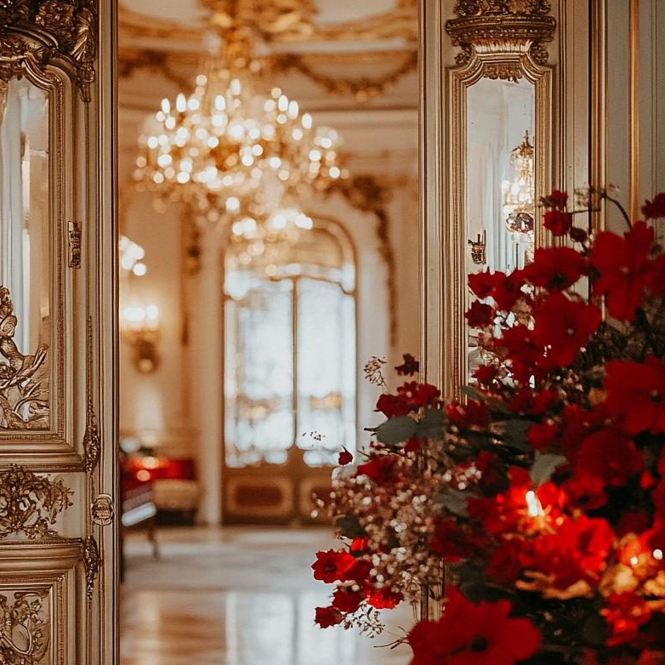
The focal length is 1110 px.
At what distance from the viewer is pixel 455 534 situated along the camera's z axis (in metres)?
1.63

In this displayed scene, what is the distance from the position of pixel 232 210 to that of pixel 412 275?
347 centimetres

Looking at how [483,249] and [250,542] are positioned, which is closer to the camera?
[483,249]

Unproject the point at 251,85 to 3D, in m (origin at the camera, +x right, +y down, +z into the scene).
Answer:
(-0.63, -1.91, 8.68)

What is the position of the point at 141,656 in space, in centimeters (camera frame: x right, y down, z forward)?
(-109, 185, 629)

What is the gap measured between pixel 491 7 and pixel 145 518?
740 centimetres

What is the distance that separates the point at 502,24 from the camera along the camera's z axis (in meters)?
3.48

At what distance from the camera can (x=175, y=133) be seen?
8.20m

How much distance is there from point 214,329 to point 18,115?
28.7ft

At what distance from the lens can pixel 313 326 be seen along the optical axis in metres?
12.4

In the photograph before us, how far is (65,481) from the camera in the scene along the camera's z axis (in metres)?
3.53

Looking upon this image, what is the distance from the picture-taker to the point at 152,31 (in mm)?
10597

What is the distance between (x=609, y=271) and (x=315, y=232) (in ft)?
35.5

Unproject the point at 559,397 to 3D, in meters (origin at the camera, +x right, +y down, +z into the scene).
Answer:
(0.36, 0.10, 1.77)

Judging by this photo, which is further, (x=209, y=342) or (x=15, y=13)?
(x=209, y=342)

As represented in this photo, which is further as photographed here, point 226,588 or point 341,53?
point 341,53

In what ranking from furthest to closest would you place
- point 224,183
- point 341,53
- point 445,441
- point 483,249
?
point 341,53 > point 224,183 > point 483,249 > point 445,441

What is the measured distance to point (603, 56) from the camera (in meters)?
3.39

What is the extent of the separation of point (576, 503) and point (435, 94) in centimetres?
219

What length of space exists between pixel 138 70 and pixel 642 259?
1024 cm

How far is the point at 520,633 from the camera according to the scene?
1.45 meters

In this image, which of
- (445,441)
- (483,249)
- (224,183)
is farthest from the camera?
(224,183)

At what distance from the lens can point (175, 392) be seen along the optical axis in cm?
1219
